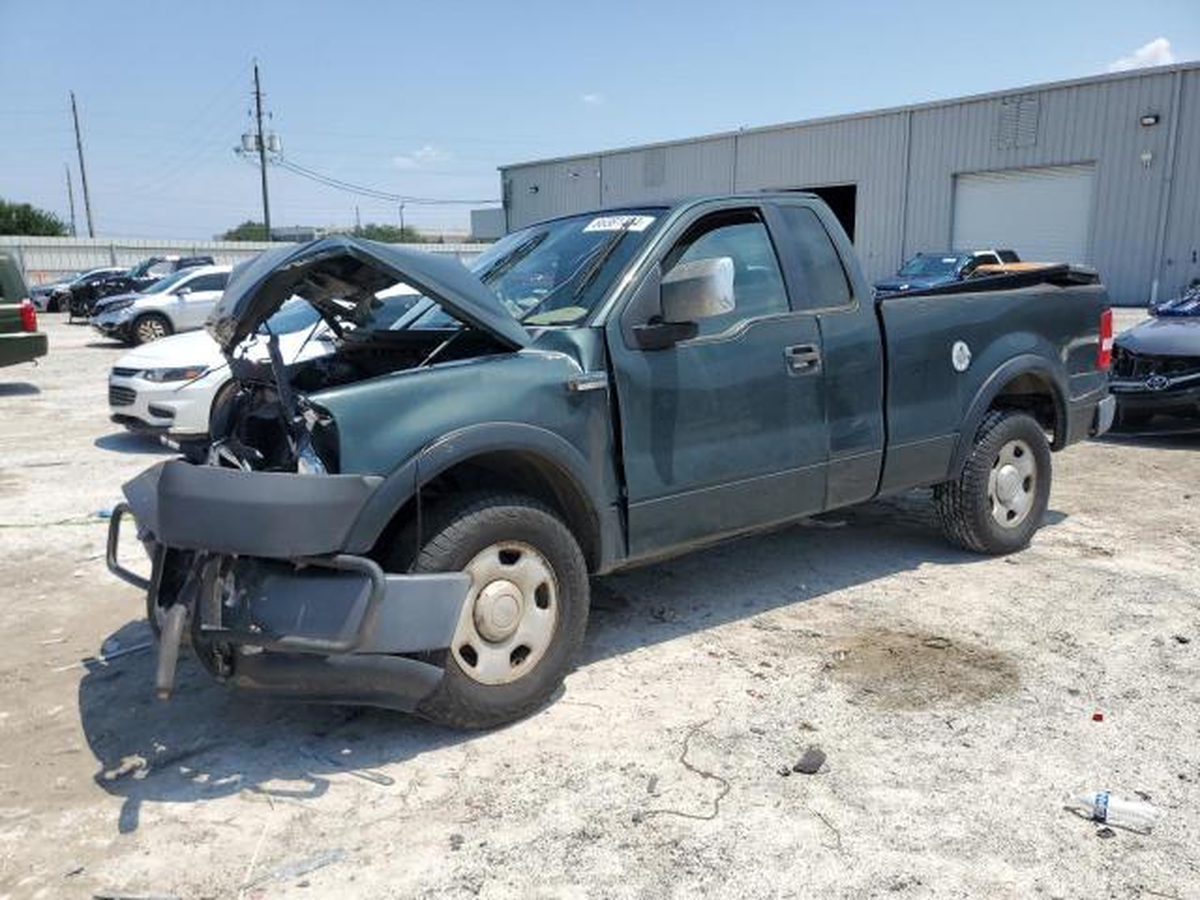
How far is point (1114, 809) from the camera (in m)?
3.031
